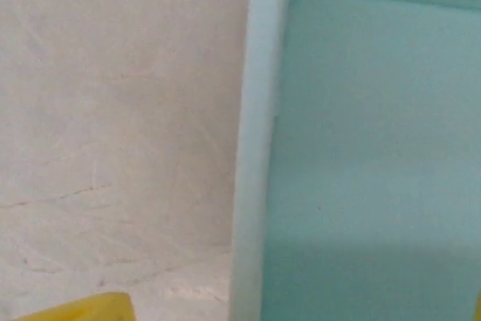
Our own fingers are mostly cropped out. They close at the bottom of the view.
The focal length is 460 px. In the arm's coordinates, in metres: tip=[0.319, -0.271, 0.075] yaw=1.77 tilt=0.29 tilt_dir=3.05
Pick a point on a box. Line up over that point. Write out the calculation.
Box: pixel (461, 125)
Where the gripper would land: (287, 220)
Error right in the picture ≈ 0.055 m
Error up in the picture ≈ 0.030 m
Picture right, in the arm's axes = (cos(yaw), sin(yaw)) = (cos(1.77), sin(1.77)) = (-0.198, 0.980)
Picture up, in the arm's axes = (-sin(yaw), cos(yaw)) = (-0.980, -0.198)
Move = error right * picture right + error up * picture up = 0.055 * (-0.198, 0.980) + 0.030 * (-0.980, -0.198) = (-0.040, 0.048) m
Goal = tip + move = (0.319, -0.271) + (-0.040, 0.048) = (0.279, -0.223) m
Distance to move = sqrt((-0.040)^2 + 0.048^2) = 0.062 m
Lined up already (within 0.02 m)? 0.062 >= 0.02, so no
